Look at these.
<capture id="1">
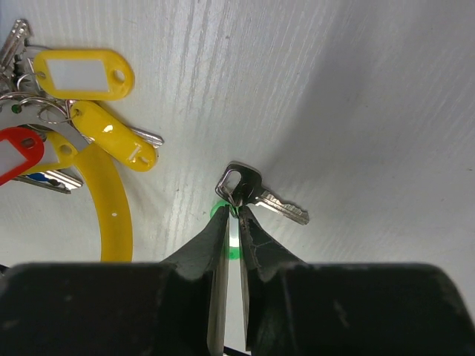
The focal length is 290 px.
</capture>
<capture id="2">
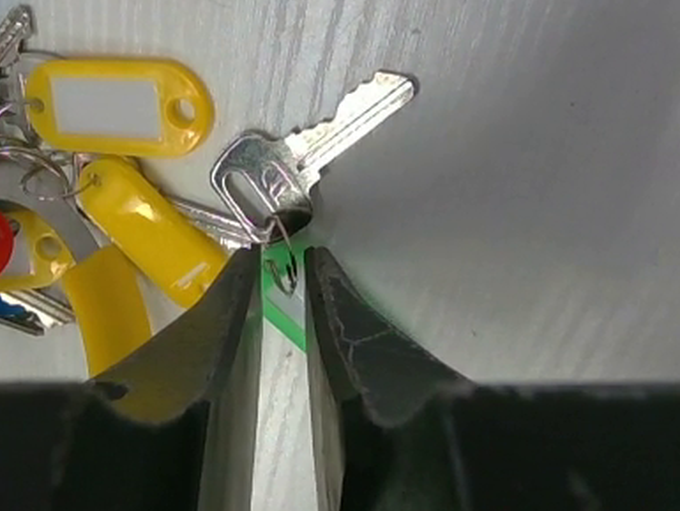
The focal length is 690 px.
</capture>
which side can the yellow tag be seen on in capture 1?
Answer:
left
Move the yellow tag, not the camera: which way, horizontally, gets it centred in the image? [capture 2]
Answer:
right
